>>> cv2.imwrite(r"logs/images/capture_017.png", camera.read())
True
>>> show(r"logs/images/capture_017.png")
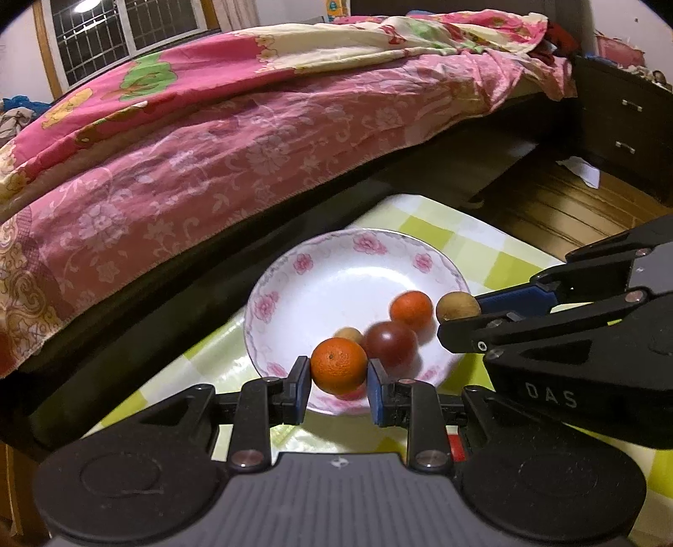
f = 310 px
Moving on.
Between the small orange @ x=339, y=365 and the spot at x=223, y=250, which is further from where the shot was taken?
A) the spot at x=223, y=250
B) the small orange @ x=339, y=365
A) the spot at x=223, y=250
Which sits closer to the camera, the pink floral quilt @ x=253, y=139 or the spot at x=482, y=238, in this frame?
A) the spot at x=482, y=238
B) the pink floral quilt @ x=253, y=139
B) the pink floral quilt @ x=253, y=139
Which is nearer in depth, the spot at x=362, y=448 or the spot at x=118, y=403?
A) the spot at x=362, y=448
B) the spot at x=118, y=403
A) the spot at x=362, y=448
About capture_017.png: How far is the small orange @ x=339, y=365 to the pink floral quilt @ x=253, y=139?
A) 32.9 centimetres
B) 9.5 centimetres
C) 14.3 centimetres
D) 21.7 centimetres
D) 21.7 centimetres
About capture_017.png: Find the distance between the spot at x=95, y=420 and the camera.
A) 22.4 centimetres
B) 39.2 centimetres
A) 22.4 centimetres
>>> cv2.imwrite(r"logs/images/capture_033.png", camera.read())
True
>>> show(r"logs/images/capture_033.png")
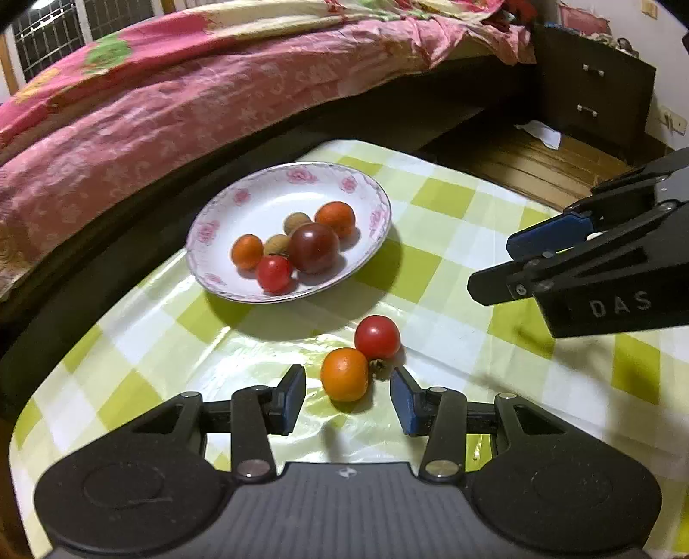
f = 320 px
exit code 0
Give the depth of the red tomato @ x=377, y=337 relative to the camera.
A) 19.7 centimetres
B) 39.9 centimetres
A) 19.7 centimetres
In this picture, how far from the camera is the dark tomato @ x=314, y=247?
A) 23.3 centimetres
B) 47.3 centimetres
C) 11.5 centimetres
A) 23.3 centimetres
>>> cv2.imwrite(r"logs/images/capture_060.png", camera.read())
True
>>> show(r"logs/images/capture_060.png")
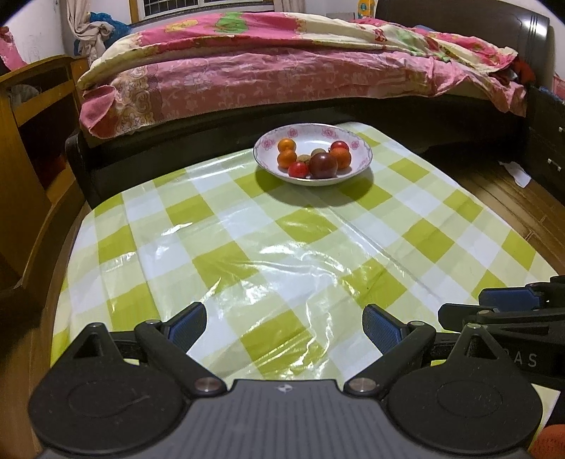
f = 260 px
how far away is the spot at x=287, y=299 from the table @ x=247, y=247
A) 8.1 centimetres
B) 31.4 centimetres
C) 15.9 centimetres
A) 8.1 centimetres
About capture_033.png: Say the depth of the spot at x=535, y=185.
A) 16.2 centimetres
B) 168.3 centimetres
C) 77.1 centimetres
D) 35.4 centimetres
C) 77.1 centimetres
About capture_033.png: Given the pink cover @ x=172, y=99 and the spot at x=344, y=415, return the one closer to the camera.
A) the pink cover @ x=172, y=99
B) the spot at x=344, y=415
B) the spot at x=344, y=415
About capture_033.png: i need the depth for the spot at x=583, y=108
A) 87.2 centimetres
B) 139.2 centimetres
A) 87.2 centimetres
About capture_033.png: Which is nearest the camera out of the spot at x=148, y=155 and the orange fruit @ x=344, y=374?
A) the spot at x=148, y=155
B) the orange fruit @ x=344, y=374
B) the orange fruit @ x=344, y=374
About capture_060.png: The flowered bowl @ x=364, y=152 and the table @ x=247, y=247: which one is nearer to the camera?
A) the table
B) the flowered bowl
A) the table
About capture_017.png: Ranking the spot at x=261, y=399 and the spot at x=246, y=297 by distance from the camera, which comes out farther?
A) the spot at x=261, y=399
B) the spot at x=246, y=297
B) the spot at x=246, y=297
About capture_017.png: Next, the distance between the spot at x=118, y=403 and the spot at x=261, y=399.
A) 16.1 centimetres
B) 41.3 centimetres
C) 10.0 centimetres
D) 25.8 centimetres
D) 25.8 centimetres
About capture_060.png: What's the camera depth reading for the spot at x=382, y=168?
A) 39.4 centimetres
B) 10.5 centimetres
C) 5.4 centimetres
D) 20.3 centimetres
A) 39.4 centimetres
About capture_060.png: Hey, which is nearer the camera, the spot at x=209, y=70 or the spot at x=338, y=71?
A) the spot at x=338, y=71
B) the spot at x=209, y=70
B) the spot at x=209, y=70
